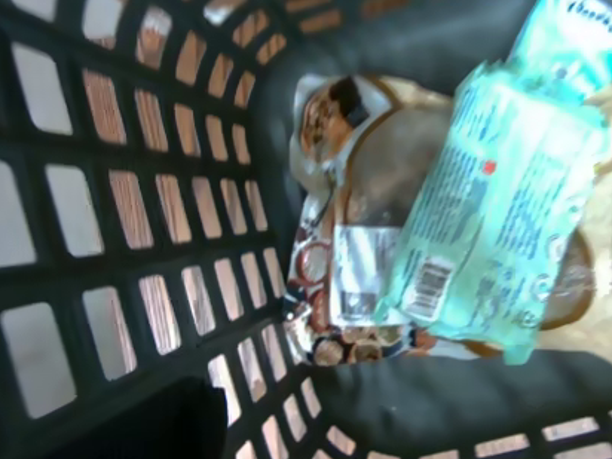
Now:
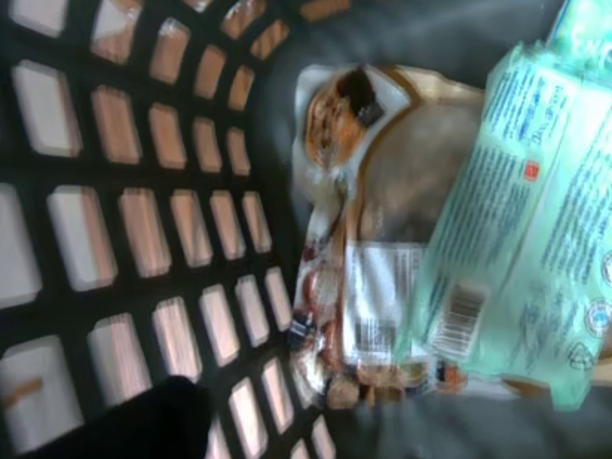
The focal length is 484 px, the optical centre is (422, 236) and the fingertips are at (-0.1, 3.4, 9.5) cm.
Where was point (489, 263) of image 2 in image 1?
[453, 242]
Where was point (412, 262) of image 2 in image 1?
[390, 241]
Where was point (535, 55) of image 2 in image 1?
[494, 73]
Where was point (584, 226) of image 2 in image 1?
[531, 213]
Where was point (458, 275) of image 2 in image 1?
[428, 253]
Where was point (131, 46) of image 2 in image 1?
[162, 55]
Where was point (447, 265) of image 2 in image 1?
[419, 244]
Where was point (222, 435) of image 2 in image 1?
[230, 383]
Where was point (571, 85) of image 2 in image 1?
[521, 99]
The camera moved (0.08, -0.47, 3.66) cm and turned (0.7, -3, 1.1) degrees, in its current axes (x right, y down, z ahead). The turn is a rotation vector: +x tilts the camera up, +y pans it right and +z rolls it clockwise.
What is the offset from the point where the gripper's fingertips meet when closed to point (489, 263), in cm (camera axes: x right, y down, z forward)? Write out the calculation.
In image 1: (453, 242)
Lens distortion: small
Corrected for the turn = (453, 242) rotated by (-0.7, 3, -1.1) degrees = (479, 247)
Disparity in y = 247 - 263 = -16 px
Pixels from centre = 247 - 236 = 11 px
Depth = (focal length × move down - pixels from centre × move ahead) / disparity = (484 × (-0.47) - 11 × 3.66) / (-16) = (-227.48 - 40.26) / (-16) = -267.74 / (-16) = 16.7 cm
Right of the camera = (x - centre x) × depth / focal length = (489 - 422) × 16.7 / 484 = 2.3 cm
Down from the camera = (y - centre y) × depth / focal length = (263 - 236) × 16.7 / 484 = 0.9 cm
From the fingertips = (right, down, depth) - fingertips = (2.3, 0.9, 16.7) - (-0.1, 3.4, 9.5) = (2.4, -2.5, 7.2) cm
Between the fingers? no
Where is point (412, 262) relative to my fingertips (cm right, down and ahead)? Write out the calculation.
In image 1: (390, 241)
Lens distortion: small
Corrected for the turn = (390, 241) rotated by (-0.7, 3, -1.1) degrees = (416, 247)
Disparity in y = 247 - 262 = -15 px
Pixels from centre = 247 - 236 = 11 px
Depth = (focal length × move down - pixels from centre × move ahead) / disparity = (484 × (-0.47) - 11 × 3.66) / (-15) = (-227.48 - 40.26) / (-15) = -267.74 / (-15) = 17.8 cm
Right of the camera = (x - centre x) × depth / focal length = (412 - 422) × 17.8 / 484 = -0.4 cm
Down from the camera = (y - centre y) × depth / focal length = (262 - 236) × 17.8 / 484 = 1.0 cm
From the fingertips = (right, down, depth) - fingertips = (-0.4, 1.0, 17.8) - (-0.1, 3.4, 9.5) = (-0.3, -2.4, 8.3) cm
Between the fingers? no
